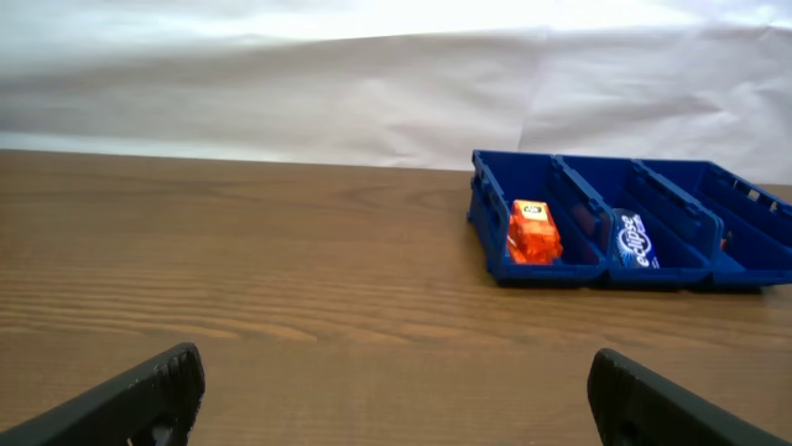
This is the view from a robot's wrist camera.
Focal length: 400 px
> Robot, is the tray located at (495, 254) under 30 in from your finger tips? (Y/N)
Y.
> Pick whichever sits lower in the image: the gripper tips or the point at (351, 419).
The point at (351, 419).
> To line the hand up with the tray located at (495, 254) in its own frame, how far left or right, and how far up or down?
0.09 m right, 0.13 m down.
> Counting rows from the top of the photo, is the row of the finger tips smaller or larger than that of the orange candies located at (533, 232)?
Larger.
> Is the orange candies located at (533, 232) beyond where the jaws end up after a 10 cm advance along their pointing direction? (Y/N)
Y.
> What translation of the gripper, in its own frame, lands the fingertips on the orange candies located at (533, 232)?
0.13 m right, 0.11 m down, 0.29 m forward.
